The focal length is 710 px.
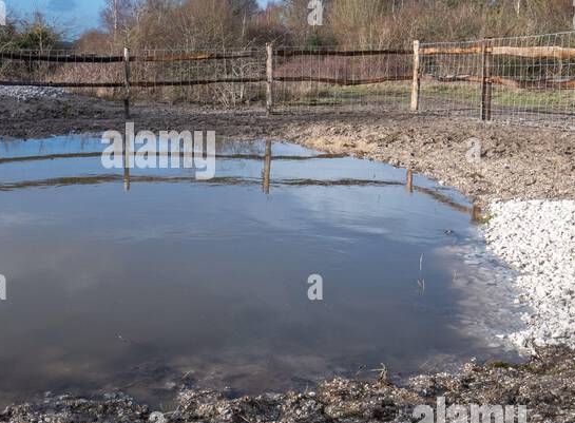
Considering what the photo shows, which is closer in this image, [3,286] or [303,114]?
[3,286]

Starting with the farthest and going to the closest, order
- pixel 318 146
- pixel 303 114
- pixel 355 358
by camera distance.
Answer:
pixel 303 114
pixel 318 146
pixel 355 358

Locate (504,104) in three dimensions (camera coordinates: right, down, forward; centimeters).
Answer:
(481, -245, 1733)

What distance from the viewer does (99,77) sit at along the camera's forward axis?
779 inches

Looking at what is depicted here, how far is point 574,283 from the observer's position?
16.3 ft

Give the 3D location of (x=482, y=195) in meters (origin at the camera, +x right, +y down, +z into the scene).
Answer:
(2.00, -0.17, 7.99)

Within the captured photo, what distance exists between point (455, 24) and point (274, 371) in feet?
71.9

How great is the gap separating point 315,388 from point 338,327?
80cm

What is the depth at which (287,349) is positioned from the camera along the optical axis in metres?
3.80

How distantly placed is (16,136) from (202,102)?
7.19 meters

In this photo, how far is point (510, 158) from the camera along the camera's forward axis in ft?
32.0

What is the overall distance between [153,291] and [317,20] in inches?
980

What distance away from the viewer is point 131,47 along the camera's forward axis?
2032 cm

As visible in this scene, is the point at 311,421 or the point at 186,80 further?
the point at 186,80

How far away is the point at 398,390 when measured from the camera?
3.39 metres

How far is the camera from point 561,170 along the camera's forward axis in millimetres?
8650

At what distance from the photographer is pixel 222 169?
9.48 m

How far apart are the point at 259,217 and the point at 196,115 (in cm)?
957

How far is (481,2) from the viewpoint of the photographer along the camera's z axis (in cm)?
2976

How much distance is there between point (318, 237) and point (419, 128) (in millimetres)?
7376

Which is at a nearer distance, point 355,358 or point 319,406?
point 319,406

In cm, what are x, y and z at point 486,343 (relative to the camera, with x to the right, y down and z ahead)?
(104, 71, 408)

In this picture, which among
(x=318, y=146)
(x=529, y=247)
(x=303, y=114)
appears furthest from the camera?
(x=303, y=114)
